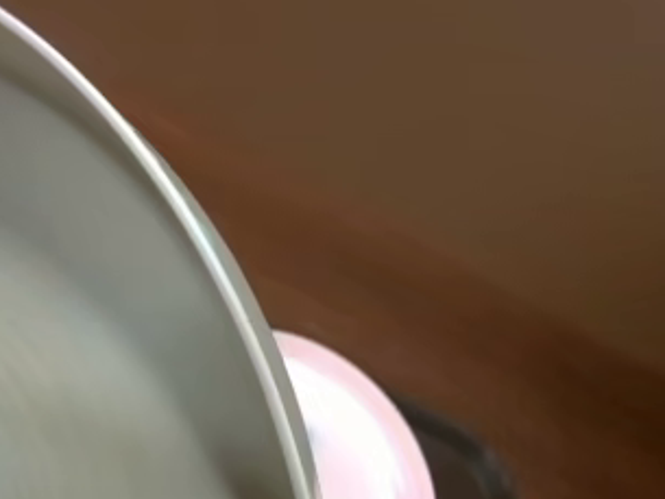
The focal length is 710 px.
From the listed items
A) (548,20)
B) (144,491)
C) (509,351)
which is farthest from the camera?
(509,351)

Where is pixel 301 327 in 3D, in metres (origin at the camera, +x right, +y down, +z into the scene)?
(-0.022, 0.057, 0.511)

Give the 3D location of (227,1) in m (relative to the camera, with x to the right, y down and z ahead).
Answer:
(-0.079, -0.187, 0.544)

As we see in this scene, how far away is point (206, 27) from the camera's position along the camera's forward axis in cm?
55.6

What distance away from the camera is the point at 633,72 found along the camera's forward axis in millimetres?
569

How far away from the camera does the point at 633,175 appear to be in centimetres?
62.7

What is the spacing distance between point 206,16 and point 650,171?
0.397 m

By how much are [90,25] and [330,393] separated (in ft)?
1.124

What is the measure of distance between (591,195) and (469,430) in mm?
255

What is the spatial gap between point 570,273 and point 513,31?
0.259m

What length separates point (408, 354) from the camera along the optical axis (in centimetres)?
55.8

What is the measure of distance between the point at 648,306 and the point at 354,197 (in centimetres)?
32.8

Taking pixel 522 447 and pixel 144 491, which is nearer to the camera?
pixel 144 491

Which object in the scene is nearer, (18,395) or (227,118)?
(18,395)

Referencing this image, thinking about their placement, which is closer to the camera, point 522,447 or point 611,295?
point 522,447

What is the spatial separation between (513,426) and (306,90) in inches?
12.63

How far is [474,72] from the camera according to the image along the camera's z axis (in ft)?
1.880

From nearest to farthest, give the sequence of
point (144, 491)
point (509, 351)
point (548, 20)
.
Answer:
point (144, 491), point (548, 20), point (509, 351)

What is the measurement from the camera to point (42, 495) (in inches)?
4.36

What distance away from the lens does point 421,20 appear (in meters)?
0.548

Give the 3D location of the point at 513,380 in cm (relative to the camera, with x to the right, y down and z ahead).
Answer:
(15.8, 11.5, 61.3)

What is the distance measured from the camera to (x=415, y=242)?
67.7cm

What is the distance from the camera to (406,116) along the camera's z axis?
59.9cm
